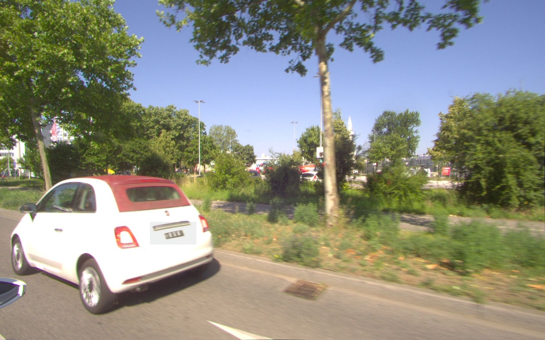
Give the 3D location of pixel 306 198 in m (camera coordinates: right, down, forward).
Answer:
(1.69, 1.14, 14.12)

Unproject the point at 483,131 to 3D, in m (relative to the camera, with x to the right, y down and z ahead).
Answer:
(6.64, -1.32, 8.79)

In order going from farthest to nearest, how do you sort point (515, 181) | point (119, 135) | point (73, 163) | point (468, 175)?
1. point (73, 163)
2. point (119, 135)
3. point (468, 175)
4. point (515, 181)

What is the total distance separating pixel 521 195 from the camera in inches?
353

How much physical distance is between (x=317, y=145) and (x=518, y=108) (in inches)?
1093

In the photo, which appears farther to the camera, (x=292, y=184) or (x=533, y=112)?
(x=292, y=184)

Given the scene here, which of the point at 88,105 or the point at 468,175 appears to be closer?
the point at 468,175

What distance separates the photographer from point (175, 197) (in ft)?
13.5

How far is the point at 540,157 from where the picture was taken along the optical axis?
9031mm

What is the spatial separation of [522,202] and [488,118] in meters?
3.11

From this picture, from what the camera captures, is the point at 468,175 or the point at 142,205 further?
the point at 468,175

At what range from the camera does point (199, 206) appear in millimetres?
3608

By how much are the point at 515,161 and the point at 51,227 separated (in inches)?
461

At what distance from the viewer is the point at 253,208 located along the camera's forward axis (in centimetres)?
963

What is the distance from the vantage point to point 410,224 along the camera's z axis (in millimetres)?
8368

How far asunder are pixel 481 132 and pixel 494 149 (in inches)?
34.9

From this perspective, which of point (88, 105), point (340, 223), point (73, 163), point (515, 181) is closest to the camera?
point (340, 223)

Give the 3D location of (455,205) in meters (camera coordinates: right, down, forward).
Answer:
(6.98, 1.11, 10.63)

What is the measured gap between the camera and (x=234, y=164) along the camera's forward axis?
1820 cm

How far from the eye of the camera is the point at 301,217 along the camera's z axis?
790 cm

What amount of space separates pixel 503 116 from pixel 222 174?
1391 cm

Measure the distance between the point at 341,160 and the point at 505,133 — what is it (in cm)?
614

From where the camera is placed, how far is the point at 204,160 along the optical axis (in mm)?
50751
